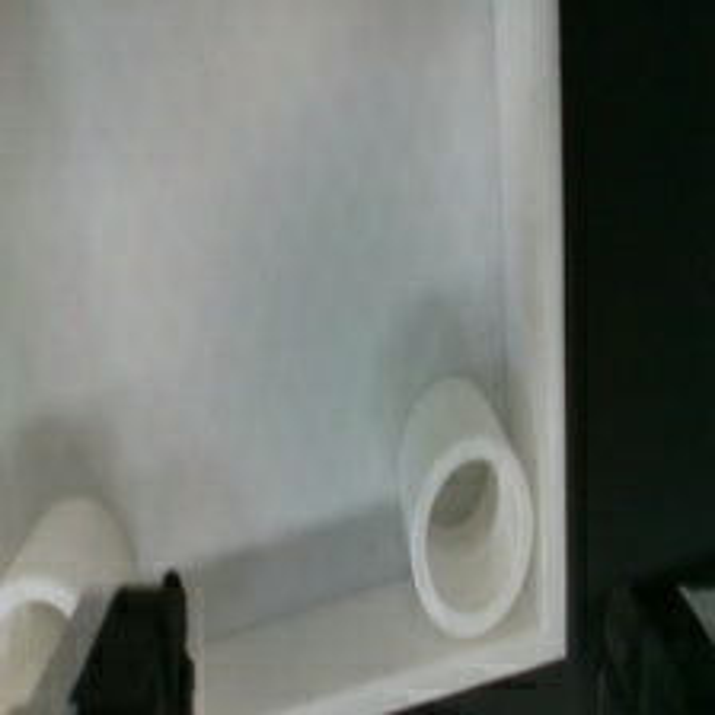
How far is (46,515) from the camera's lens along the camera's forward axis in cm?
14.8

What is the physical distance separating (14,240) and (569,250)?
0.518 ft

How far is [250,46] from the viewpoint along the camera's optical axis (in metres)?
0.135

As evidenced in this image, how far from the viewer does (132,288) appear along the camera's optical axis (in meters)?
0.142

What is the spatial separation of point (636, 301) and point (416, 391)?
0.071m

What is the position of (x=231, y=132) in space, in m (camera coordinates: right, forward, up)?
(-0.036, 0.138, 0.034)

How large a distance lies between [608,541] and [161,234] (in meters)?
0.153

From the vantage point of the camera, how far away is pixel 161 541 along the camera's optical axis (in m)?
0.155

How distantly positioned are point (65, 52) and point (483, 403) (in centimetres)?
12.5

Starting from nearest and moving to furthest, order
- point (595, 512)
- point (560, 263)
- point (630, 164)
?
1. point (560, 263)
2. point (630, 164)
3. point (595, 512)

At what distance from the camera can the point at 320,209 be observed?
0.471 feet

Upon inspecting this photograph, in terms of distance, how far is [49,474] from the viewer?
14.9cm

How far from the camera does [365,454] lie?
0.157 metres

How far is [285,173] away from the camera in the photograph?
0.463 feet

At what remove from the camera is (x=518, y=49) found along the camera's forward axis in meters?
0.133

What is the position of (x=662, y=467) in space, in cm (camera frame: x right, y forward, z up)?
(10.0, 17.0, -2.2)

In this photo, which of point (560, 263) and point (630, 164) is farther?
point (630, 164)

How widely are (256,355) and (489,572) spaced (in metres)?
0.076

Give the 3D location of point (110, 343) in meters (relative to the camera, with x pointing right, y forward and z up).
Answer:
(-0.072, 0.144, 0.001)

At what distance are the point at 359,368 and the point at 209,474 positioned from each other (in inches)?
1.93

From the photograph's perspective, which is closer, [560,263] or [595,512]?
[560,263]

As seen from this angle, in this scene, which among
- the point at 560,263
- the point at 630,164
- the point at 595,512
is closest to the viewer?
the point at 560,263
